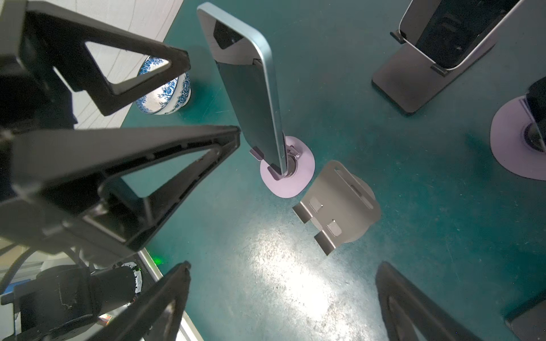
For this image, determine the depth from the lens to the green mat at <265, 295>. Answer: 27.4 cm.
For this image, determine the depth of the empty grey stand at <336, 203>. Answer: 17.5 cm.
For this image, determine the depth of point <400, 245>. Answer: 22.3 cm.
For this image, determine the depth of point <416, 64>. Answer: 23.7 cm.
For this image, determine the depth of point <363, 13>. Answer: 27.9 cm.
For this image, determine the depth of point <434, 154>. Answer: 22.3 cm.
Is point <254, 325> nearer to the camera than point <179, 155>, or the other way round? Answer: Point <179, 155>.
